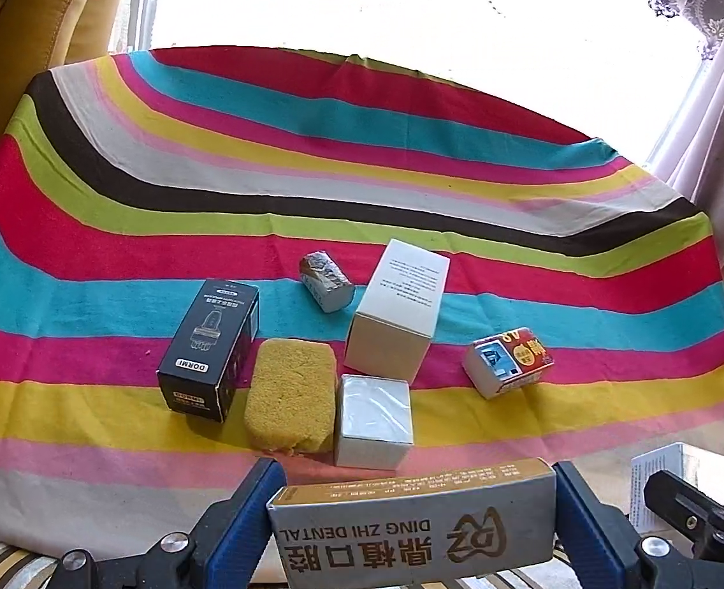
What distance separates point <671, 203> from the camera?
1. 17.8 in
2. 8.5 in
1.
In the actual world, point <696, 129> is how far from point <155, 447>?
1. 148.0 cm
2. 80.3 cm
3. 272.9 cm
2.
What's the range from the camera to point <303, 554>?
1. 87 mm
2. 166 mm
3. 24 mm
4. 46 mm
1.
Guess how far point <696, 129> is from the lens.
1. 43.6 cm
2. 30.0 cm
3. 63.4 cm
1.
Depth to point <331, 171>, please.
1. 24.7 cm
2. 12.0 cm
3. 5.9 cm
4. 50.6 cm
4.
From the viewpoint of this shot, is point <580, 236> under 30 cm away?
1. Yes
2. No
2.
